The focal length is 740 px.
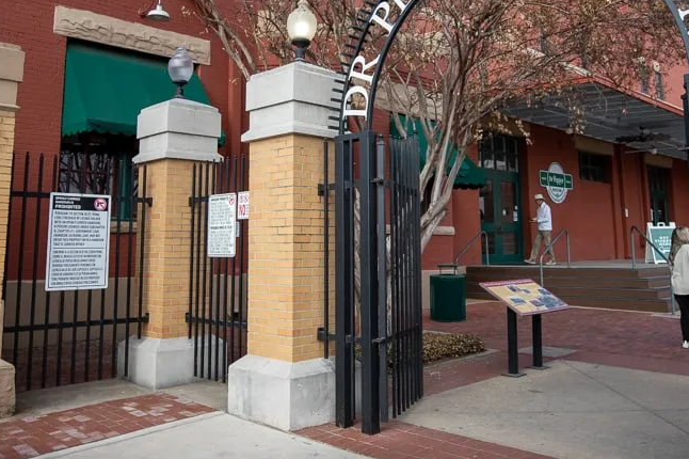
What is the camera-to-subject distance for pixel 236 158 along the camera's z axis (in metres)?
7.97

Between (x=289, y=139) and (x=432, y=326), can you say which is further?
(x=432, y=326)

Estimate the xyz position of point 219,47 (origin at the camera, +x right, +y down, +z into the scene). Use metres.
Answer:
(-2.53, -3.68, 14.71)

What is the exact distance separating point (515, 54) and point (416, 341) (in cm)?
542

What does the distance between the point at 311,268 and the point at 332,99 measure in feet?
5.07

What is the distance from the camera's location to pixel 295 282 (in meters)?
6.59

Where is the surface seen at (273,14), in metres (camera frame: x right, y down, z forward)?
(-1.02, -3.08, 10.38)

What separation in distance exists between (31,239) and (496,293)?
7844mm

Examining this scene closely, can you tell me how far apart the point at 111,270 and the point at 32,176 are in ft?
7.09

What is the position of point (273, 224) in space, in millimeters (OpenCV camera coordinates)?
(-636, -59, 6765)

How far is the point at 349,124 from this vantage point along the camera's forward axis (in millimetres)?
8207

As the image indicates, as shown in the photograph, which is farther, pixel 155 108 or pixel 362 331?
pixel 155 108

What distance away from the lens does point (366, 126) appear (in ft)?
21.4

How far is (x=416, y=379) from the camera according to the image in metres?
7.47

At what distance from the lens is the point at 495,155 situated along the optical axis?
2199 centimetres

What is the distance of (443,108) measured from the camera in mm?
9754

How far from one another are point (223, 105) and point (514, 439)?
10119 millimetres

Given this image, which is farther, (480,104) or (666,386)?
(480,104)

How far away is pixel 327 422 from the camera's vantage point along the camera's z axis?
681cm

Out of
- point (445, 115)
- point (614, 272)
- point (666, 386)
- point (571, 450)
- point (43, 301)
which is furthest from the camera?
point (614, 272)

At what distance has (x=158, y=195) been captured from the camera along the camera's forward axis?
28.0 ft

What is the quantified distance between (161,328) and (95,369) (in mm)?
1838

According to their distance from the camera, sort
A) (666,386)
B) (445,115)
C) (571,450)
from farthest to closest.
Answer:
1. (445,115)
2. (666,386)
3. (571,450)
